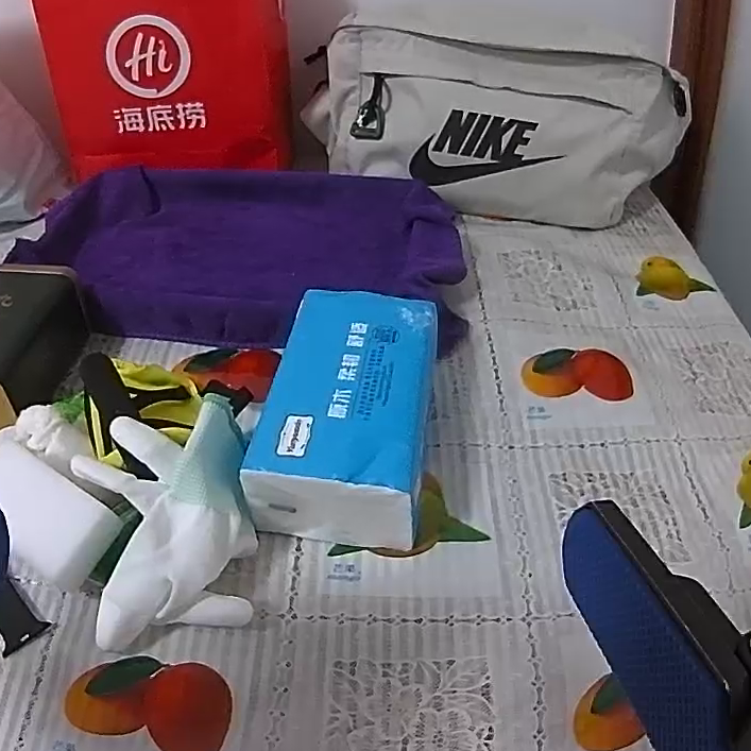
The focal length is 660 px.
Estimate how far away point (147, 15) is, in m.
0.557
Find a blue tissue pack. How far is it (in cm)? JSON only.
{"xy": [335, 457], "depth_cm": 32.3}
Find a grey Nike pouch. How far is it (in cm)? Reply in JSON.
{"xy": [529, 117], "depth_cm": 55.0}
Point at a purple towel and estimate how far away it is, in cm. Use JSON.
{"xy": [199, 256], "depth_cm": 57.9}
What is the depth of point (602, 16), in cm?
64.8
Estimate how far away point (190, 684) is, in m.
0.282
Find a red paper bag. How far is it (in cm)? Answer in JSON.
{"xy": [164, 26], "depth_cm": 56.2}
